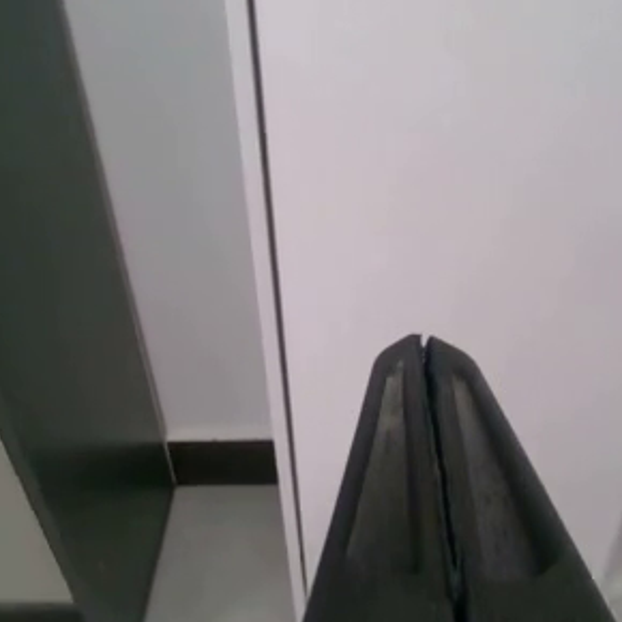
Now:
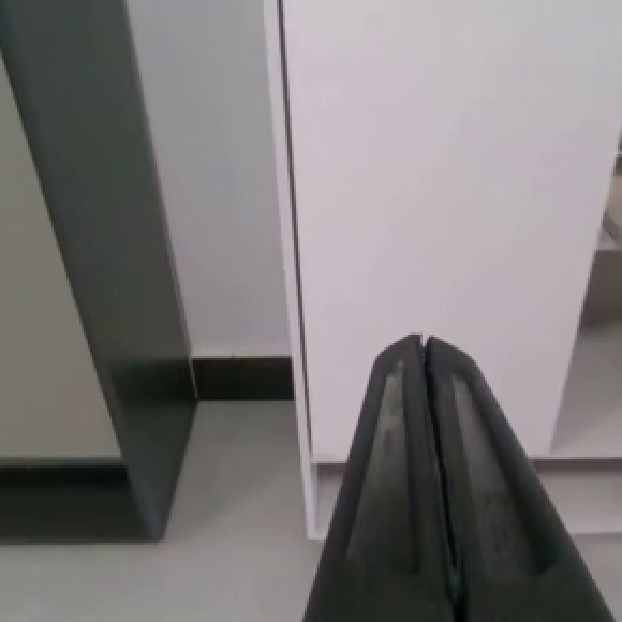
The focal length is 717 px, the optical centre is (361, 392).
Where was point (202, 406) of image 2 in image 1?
[181, 493]
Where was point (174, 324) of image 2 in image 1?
[143, 403]
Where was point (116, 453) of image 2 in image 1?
[68, 597]
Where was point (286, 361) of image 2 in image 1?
[269, 442]
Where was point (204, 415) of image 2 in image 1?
[184, 504]
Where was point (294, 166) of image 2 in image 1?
[282, 282]
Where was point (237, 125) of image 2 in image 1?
[214, 185]
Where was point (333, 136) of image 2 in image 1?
[334, 245]
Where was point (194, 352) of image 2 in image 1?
[169, 435]
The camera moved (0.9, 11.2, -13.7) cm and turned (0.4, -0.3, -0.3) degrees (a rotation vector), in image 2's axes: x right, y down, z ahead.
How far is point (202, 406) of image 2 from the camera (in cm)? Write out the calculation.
Same point in image 1: (181, 493)
Lens distortion: small
Corrected for the turn = (181, 493) rotated by (-0.4, 0.3, 0.3) degrees = (184, 497)
Parallax in y = 497 - 406 = 91 px
Pixels from centre = 497 - 392 = 105 px
Depth = (focal length · move down - pixels from centre · move ahead) / parallax = (717 · 11.2 - 105 · (-13.7)) / 91 = (8030.4 - (-1438.5)) / 91 = 9468.9 / 91 = 104.1 cm
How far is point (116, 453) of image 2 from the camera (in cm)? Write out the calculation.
Same point in image 1: (68, 597)
Lens distortion: small
Corrected for the turn = (68, 597) rotated by (-0.4, 0.3, 0.3) degrees = (71, 600)
Parallax in y = 600 - 453 = 147 px
Pixels from centre = 600 - 392 = 208 px
Depth = (focal length · move down - pixels from centre · move ahead) / parallax = (717 · 11.2 - 208 · (-13.7)) / 147 = (8030.4 - (-2849.6)) / 147 = 10880 / 147 = 74.0 cm
